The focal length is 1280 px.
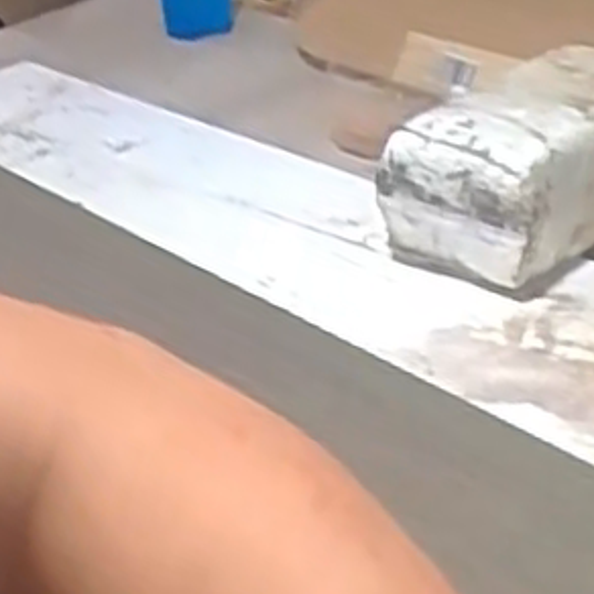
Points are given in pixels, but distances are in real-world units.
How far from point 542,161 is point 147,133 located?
0.459 metres

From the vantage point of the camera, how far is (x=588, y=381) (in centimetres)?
77.4

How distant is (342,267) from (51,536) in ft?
2.378

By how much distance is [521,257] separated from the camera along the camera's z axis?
83.5 cm

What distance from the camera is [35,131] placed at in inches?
47.03

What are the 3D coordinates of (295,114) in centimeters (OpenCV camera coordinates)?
(-0.1, -17.0, 120.4)

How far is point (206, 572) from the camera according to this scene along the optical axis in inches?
9.36

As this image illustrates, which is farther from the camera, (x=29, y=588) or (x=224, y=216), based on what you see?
(x=224, y=216)

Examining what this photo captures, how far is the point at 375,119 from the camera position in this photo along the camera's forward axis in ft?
3.746

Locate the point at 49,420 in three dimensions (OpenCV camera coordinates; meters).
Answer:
(-0.048, 0.024, 0.246)

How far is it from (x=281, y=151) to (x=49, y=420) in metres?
0.888

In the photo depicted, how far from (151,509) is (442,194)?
636 mm

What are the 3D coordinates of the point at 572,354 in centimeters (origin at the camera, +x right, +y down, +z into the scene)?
(17.3, 3.7, 80.5)

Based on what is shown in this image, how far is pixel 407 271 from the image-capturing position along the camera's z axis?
3.016ft

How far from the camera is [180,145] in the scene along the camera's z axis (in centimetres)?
113.9

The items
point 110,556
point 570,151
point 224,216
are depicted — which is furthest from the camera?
point 224,216

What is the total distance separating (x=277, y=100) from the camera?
1255 millimetres

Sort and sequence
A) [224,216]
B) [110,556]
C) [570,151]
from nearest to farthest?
[110,556], [570,151], [224,216]

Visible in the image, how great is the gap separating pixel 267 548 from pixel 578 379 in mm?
566

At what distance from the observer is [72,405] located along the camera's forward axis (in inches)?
9.82

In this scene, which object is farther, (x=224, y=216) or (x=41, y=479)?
(x=224, y=216)

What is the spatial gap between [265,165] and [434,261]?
0.247m
